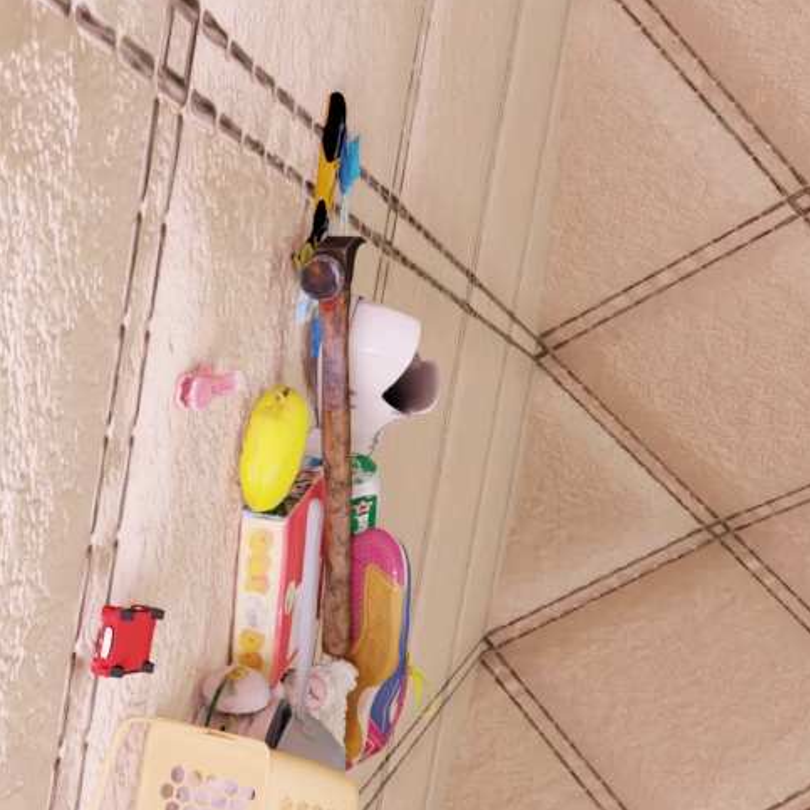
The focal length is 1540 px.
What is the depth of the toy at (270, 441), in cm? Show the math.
Edges: (287, 386), (256, 512)
True size across the view ≈ 9.3 cm
Apparent size = √((287 - 256)² + (512 - 386)²) = 130 px
Distance from the camera = focal length · true size / apparent size = 1540 · 9.3 / 130 = 110.2 cm
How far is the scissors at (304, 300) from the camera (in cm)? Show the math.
Edges: (322, 202), (306, 338)
True size across the view ≈ 10.9 cm
Apparent size = √((322 - 306)² + (338 - 202)²) = 137 px
Distance from the camera = focal length · true size / apparent size = 1540 · 10.9 / 137 = 122.5 cm
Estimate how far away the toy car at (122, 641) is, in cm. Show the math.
Edges: (134, 604), (119, 678)
True size across the view ≈ 4.3 cm
Apparent size = √((134 - 119)² + (678 - 604)²) = 76 px
Distance from the camera = focal length · true size / apparent size = 1540 · 4.3 / 76 = 87.1 cm
